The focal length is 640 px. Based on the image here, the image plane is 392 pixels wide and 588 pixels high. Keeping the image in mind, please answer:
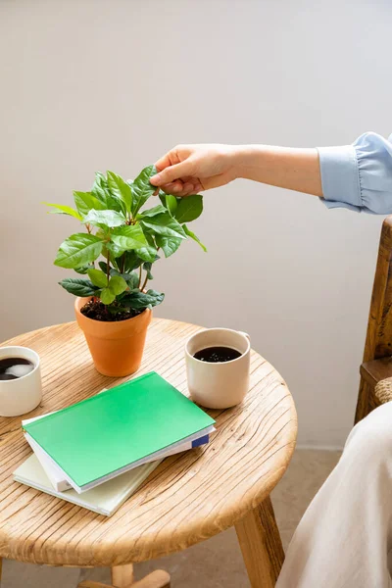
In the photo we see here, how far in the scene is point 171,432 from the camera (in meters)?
0.84

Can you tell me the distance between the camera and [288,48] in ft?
4.63

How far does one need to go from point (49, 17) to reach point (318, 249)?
83cm

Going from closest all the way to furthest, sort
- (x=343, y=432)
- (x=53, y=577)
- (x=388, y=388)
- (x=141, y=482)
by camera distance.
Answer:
(x=141, y=482), (x=388, y=388), (x=53, y=577), (x=343, y=432)

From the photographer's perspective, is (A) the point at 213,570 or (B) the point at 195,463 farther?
(A) the point at 213,570

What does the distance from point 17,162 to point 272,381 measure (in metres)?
0.91

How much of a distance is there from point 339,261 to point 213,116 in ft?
1.59

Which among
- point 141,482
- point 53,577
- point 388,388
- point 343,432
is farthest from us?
point 343,432

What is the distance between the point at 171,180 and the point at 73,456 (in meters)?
0.45

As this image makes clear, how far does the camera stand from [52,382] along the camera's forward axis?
1001 mm

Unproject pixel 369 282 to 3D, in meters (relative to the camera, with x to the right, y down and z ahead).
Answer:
(0.45, -0.03, 1.65)

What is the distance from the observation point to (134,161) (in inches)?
60.5

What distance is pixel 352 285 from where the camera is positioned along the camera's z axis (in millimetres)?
1651

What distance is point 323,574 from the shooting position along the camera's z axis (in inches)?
31.3

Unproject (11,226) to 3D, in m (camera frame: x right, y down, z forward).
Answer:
(-0.47, -0.17, 1.63)

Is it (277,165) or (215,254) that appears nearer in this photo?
(277,165)

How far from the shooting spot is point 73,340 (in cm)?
112

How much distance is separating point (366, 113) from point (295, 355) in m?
0.67

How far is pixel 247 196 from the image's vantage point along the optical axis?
1.56m

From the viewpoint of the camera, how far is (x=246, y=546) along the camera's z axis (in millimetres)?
967

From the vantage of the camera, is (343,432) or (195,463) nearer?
(195,463)

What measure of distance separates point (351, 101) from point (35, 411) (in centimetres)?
99

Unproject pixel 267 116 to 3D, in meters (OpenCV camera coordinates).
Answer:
(0.16, -0.41, 1.47)
